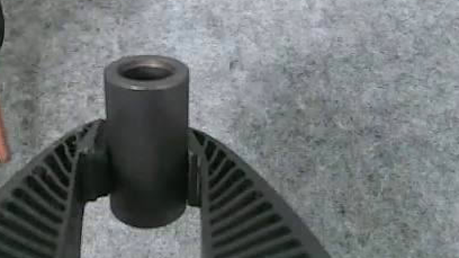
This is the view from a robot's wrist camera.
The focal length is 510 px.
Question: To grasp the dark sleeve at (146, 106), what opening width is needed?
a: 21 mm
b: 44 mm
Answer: a

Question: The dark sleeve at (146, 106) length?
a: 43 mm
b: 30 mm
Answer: a

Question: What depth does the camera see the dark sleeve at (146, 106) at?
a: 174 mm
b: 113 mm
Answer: b

